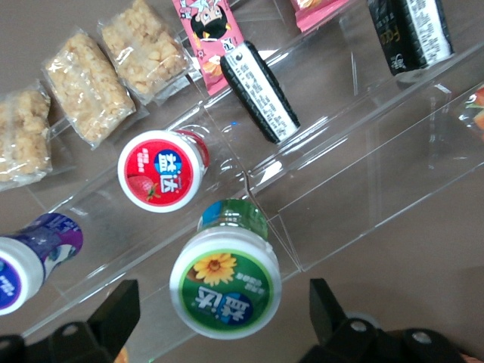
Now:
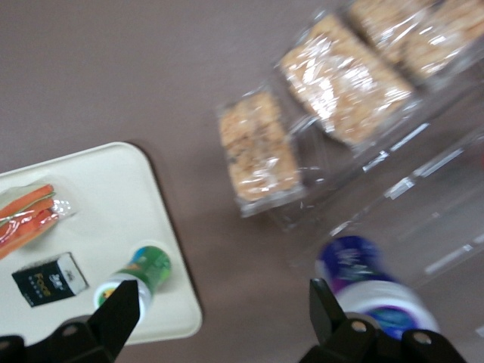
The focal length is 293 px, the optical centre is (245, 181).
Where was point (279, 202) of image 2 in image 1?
[24, 182]
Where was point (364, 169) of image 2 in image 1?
hidden
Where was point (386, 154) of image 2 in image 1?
hidden
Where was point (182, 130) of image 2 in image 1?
out of view
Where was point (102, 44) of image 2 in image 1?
out of view
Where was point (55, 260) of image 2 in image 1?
out of view
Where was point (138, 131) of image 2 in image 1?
out of view
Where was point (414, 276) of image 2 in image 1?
hidden
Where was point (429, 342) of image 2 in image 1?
on the gripper
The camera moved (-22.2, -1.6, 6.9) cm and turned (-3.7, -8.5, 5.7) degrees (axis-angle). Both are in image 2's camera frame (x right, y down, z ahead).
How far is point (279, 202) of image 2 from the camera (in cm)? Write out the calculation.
In image 1: (24, 182)
Lens distortion: small
Without the rotation = (24, 182) rotated by (3.7, 8.5, -5.7) degrees = (86, 182)
Disparity in x = 86 − 279 = -193 px
Pixels from centre = 86 − 245 = -159 px
Depth = (focal length × move right − pixels from centre × move ahead) ÷ disparity = (293 × (-22.2) − (-159) × 6.9) ÷ (-193) = (-6504.6 − (-1097.1)) ÷ (-193) = -5407.5 ÷ (-193) = 28.0 cm
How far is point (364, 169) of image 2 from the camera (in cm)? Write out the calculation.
In image 1: hidden, so can't triangulate
Estimated depth ≈ 31.0 cm
